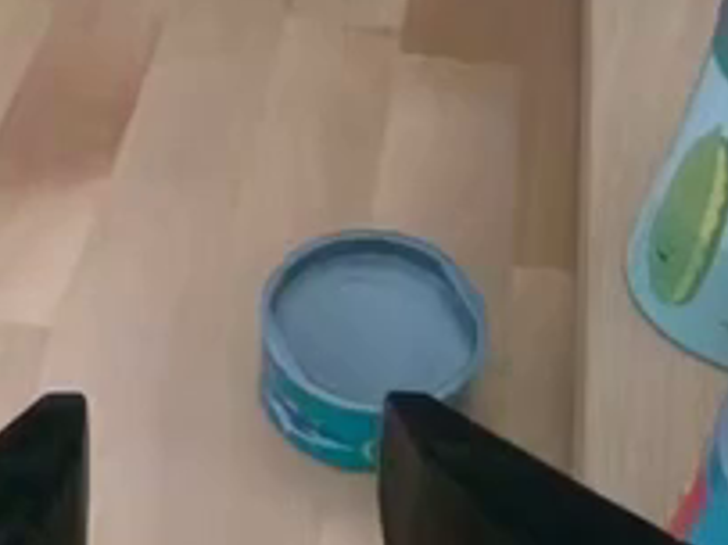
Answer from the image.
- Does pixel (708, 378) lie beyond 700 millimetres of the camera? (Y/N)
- N
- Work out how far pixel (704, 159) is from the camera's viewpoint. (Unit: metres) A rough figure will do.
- 0.29 metres
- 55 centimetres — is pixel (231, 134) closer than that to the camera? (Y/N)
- Y
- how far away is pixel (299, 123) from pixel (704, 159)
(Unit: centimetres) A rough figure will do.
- 18 centimetres
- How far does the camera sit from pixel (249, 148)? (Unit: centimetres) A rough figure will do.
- 43 centimetres
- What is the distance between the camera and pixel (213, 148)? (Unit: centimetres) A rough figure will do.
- 42 centimetres
